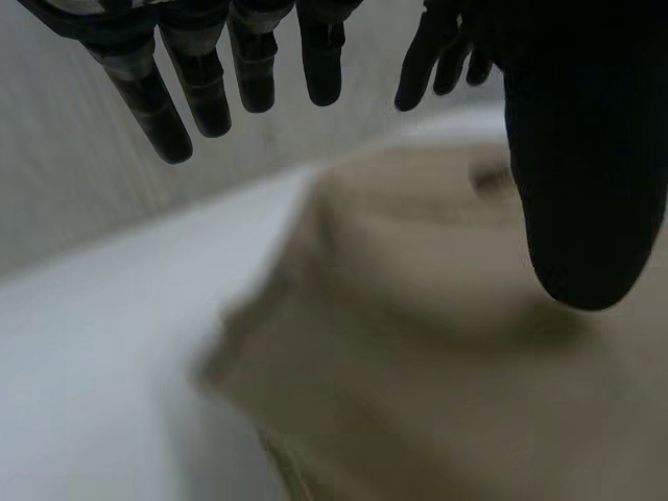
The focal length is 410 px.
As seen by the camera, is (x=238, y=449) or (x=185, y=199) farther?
(x=185, y=199)

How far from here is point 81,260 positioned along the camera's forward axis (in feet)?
1.729

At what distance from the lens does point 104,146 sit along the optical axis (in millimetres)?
543

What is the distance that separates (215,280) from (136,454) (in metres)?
0.200

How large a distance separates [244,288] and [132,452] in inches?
7.19

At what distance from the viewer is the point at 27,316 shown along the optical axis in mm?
432

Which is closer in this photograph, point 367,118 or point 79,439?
point 79,439

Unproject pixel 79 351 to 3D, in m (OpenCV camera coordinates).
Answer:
(-0.233, 0.089, 0.372)

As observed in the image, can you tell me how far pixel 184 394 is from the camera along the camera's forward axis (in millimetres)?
315

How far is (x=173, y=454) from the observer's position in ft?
0.893

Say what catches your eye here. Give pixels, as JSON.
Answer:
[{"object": "shorts", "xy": [418, 343]}]

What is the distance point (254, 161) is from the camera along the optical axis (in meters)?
0.660

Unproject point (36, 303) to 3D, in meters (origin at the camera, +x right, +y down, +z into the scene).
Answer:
(-0.334, 0.055, 0.453)

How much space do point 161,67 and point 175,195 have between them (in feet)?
0.578

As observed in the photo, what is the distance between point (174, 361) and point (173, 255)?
19.0cm

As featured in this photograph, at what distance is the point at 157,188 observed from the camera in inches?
23.20

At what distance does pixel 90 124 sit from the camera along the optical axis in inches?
20.80

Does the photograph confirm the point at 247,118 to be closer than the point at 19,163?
No
